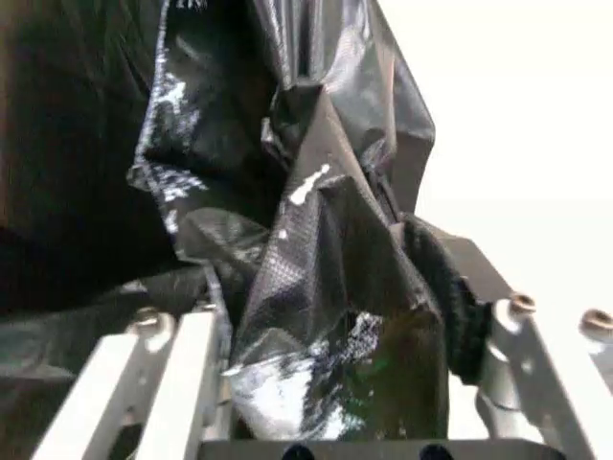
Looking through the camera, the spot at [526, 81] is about 24.7 centimetres away.
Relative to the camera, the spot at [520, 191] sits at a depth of 26.3 centimetres.
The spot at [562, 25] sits 23.9 centimetres from the camera.
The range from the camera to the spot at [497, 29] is 24.0 centimetres.
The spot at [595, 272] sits 27.8 centimetres from the camera.
